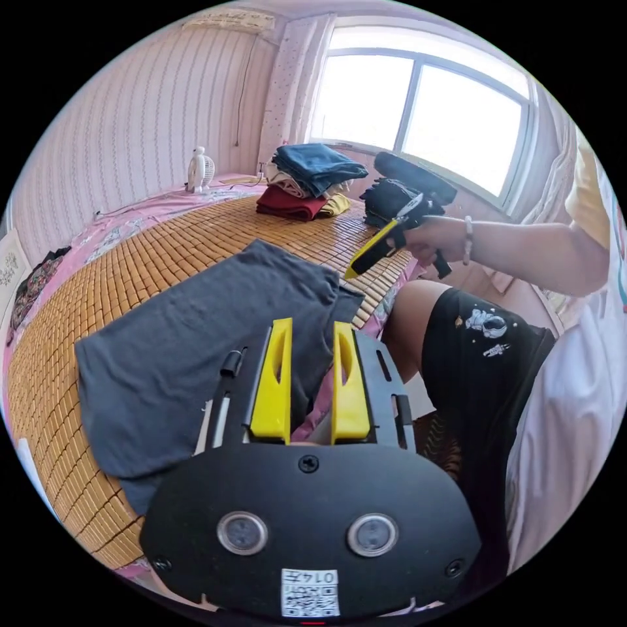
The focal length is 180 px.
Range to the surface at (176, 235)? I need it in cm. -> Maybe 50.0 centimetres.
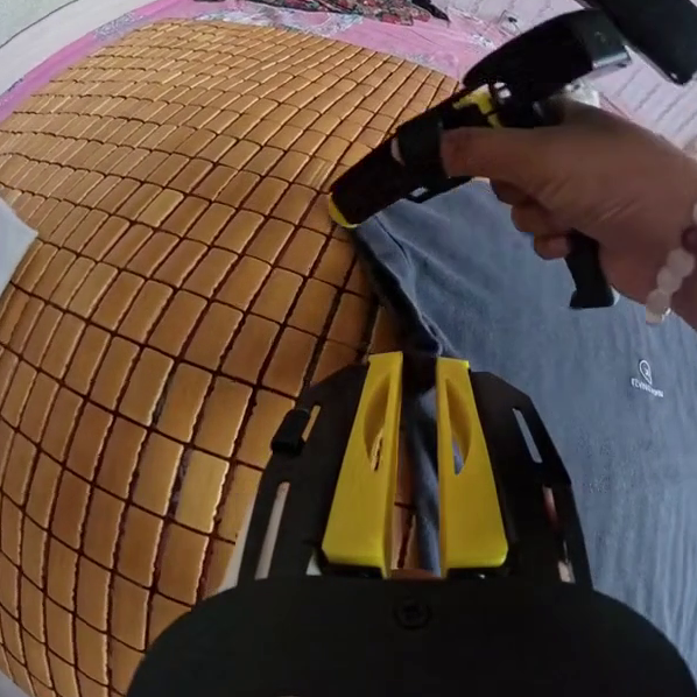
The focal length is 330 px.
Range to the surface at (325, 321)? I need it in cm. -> Maybe 22.3 centimetres.
